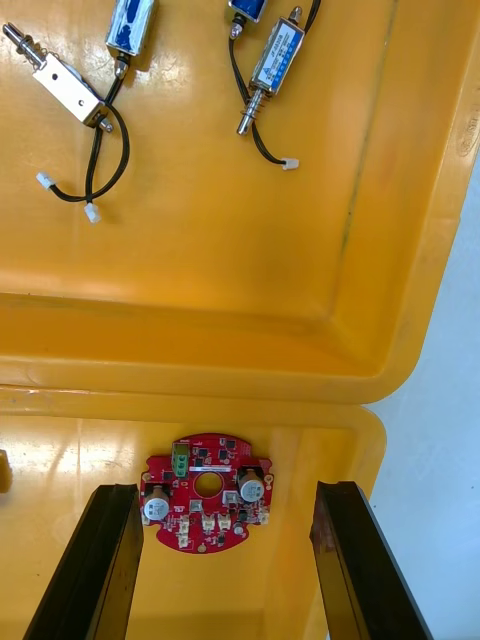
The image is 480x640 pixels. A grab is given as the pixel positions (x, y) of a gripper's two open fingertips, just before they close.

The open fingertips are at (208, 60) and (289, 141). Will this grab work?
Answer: Yes

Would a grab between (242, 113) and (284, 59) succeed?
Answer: No

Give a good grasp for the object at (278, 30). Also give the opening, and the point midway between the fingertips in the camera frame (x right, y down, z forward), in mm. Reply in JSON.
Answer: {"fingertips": [[230, 54], [288, 112]], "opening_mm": 39, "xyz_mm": [15, -113, 195]}

